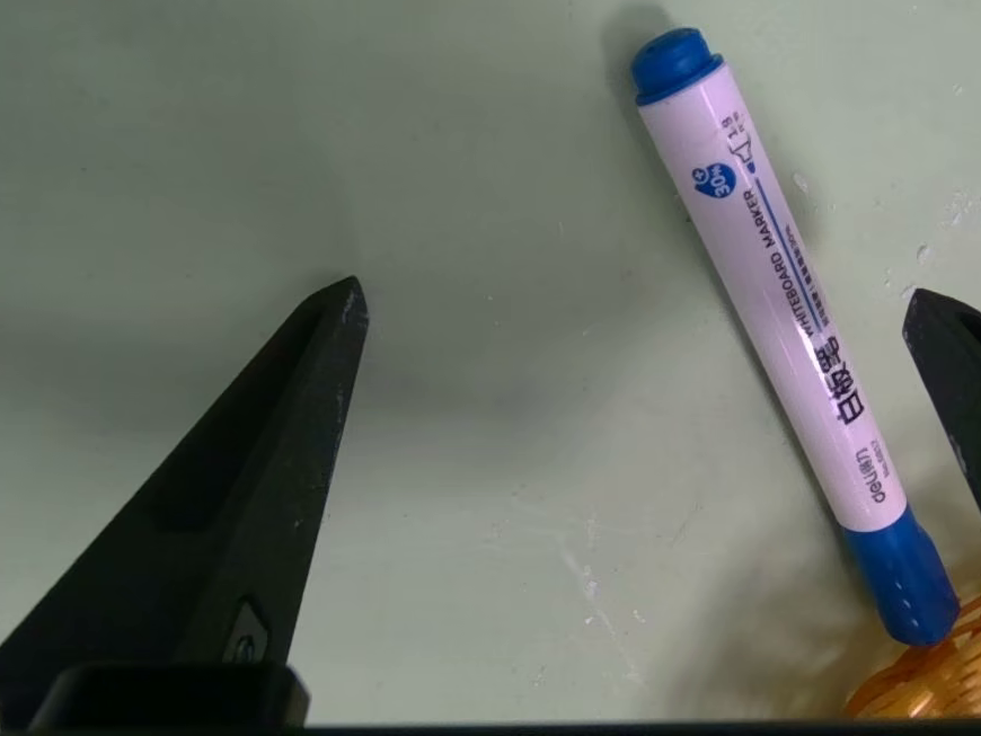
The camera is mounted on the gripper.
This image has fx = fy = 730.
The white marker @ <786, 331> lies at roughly 135 mm from the camera.
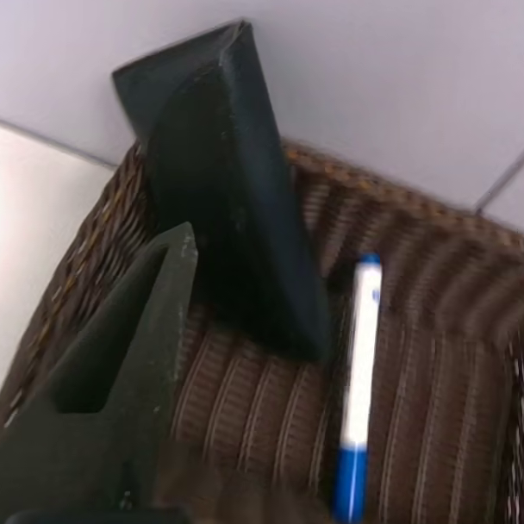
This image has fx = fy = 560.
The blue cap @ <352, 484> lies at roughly 314 mm from the camera.
